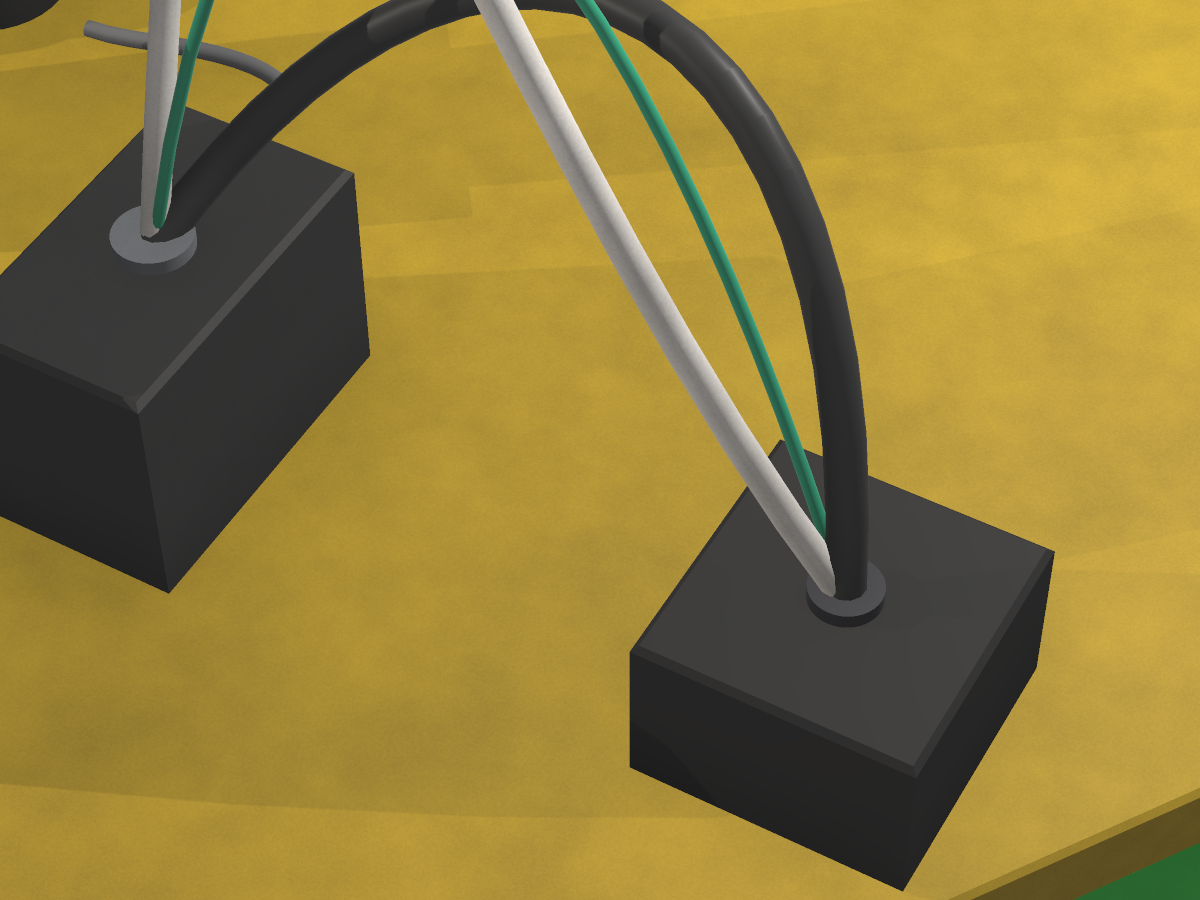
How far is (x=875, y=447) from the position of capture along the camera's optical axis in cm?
102.6

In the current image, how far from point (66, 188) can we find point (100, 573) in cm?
17.8

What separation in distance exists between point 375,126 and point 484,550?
20.3 cm

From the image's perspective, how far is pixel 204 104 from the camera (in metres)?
1.139

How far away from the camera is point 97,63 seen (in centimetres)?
115.4

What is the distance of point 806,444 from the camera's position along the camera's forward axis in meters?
1.028

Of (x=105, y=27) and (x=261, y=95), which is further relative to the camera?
(x=105, y=27)

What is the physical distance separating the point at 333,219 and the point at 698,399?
18.5 centimetres

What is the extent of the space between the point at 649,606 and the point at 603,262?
0.152 meters

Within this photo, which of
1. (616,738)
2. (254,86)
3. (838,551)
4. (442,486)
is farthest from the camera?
(254,86)

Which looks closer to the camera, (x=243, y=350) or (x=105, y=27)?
(x=243, y=350)

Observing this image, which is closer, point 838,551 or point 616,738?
point 838,551

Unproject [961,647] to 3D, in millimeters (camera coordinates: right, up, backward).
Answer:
(103, -56, -896)

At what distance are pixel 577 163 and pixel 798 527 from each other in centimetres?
13.1

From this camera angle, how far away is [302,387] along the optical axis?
101.5 cm

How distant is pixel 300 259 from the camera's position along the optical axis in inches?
38.57

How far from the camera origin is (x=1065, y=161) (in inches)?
43.94

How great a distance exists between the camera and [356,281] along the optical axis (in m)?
1.022

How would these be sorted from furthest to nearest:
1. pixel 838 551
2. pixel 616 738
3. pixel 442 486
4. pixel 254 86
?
1. pixel 254 86
2. pixel 442 486
3. pixel 616 738
4. pixel 838 551

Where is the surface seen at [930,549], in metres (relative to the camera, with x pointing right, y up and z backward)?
(0.096, -0.029, -0.920)

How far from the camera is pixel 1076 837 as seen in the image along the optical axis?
924mm

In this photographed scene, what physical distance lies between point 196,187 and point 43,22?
0.243 metres

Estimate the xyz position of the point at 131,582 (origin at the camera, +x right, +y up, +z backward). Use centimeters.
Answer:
(-14.7, -4.2, -99.1)
